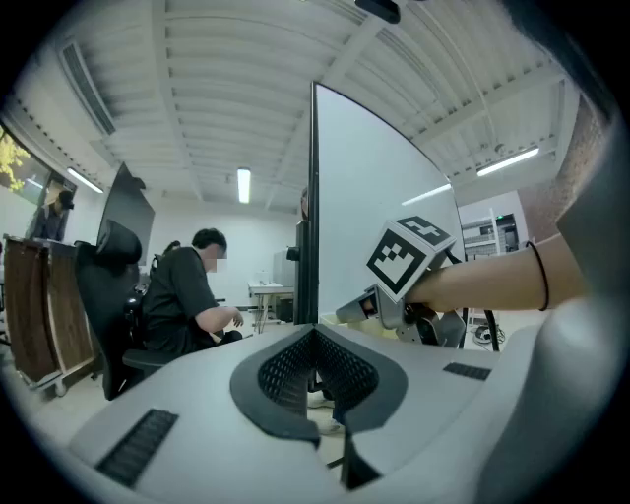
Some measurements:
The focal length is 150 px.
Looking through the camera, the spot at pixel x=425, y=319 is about 13 cm away.
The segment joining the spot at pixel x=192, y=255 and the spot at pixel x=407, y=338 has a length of 93 cm.
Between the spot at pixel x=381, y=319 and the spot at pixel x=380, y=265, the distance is 7 cm.
